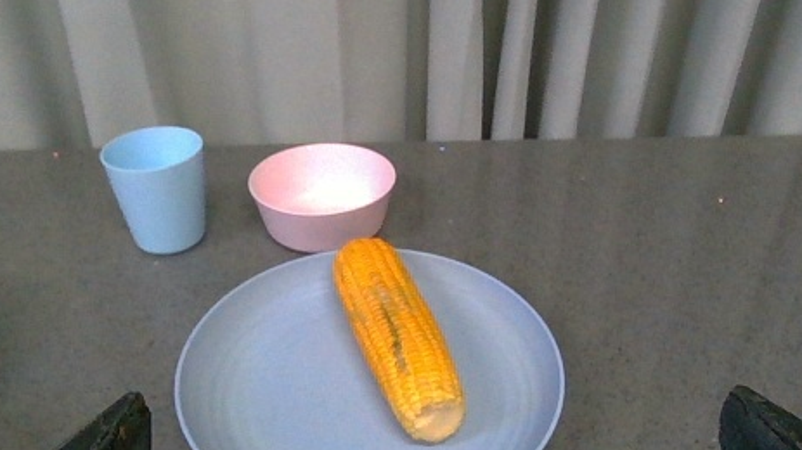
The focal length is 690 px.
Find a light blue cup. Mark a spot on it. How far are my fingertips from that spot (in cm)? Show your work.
Where the fingertips would meet: pixel (430, 408), depth ≈ 10.0 cm
Light blue cup: pixel (158, 184), depth ≈ 50.2 cm
Ahead = object depth - fingertip depth = 50.2 - 10.0 = 40.2 cm
Right of the fingertips ≈ -16.6 cm
Down from the fingertips ≈ -7.3 cm
Total distance = √(ahead² + right² + down²) = √(40.2² + (-16.6)² + (-7.3)²) = 44.1 cm
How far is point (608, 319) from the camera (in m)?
0.473
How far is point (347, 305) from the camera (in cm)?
42.7
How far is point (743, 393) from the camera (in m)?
0.097
